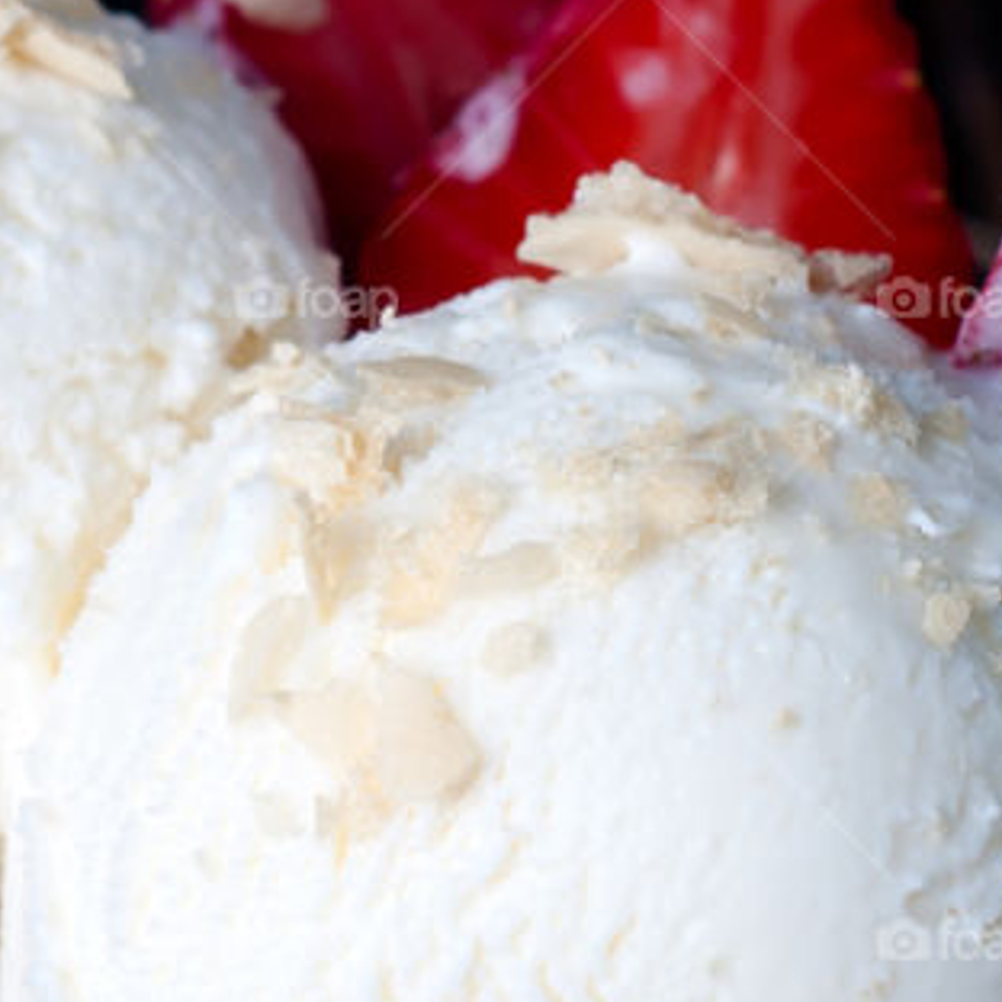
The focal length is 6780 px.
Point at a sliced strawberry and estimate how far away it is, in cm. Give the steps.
Pixel: (708, 94)
Opposite edges: (367, 245), (913, 43)
Apparent size = √((913 - 367)² + (245 - 43)²) = 582 px
True size ≈ 3.0 cm
Depth = focal length · true size / apparent size = 6780 · 3.0 / 582 = 34.9 cm
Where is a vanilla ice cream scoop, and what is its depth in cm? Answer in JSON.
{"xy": [618, 762], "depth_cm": 30.9}
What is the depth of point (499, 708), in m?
0.31
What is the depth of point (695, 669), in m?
0.31
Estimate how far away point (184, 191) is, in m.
0.34
